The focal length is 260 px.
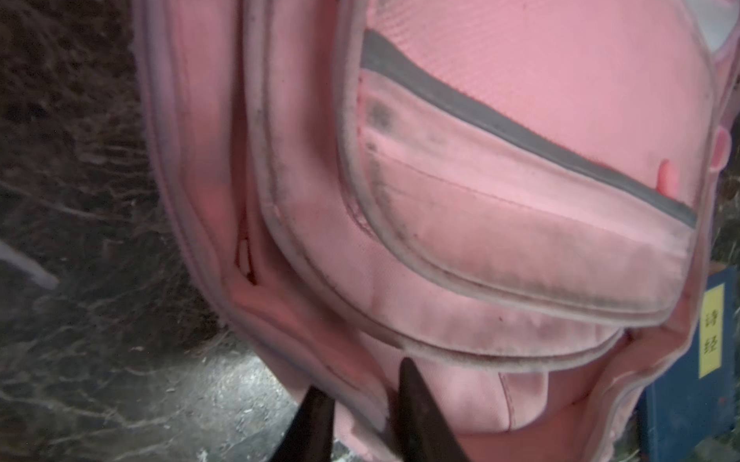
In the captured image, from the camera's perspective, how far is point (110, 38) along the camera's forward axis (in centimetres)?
8.6

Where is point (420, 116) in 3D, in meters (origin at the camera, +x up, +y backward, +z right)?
(0.030, -0.072, 0.014)

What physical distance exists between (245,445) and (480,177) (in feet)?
0.472

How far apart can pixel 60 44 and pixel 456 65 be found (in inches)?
4.99

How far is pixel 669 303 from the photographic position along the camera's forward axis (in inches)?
5.26

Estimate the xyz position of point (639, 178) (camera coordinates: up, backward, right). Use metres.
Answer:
(0.023, -0.123, 0.123)

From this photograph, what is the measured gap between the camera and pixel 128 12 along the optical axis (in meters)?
0.087

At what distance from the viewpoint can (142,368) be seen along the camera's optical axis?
101 mm

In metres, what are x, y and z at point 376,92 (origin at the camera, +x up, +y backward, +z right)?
(0.034, -0.068, 0.002)

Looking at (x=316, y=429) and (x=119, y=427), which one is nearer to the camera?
(x=316, y=429)

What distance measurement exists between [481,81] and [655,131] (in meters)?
0.107

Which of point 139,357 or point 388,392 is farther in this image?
point 139,357

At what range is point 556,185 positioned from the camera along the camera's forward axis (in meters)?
0.099

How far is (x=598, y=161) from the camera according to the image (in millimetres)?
110

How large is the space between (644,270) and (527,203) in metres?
0.084

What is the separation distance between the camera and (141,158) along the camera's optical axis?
93 millimetres

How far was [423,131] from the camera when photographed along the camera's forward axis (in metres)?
0.074

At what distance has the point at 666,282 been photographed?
134mm

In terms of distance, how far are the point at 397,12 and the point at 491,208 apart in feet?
0.201

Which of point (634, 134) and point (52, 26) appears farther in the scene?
point (634, 134)

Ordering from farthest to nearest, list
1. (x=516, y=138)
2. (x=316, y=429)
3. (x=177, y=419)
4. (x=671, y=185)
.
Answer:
(x=671, y=185) > (x=177, y=419) > (x=516, y=138) > (x=316, y=429)

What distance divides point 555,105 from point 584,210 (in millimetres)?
42

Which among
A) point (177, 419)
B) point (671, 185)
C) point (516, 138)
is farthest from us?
point (671, 185)
